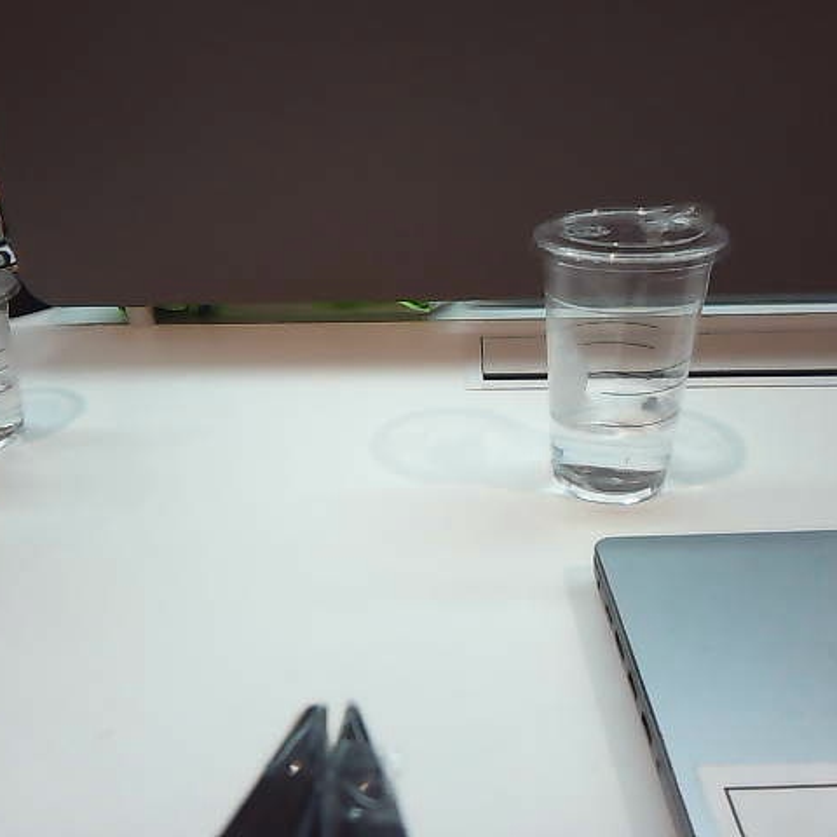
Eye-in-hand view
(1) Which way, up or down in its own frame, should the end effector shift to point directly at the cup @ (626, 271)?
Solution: down
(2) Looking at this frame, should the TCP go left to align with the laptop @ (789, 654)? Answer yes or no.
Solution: no
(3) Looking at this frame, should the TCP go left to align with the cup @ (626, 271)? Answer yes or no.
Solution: no
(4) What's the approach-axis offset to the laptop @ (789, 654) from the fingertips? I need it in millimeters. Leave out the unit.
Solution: 160
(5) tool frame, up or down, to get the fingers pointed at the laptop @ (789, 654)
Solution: down
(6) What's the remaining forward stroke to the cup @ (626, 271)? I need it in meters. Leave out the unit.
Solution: 0.295
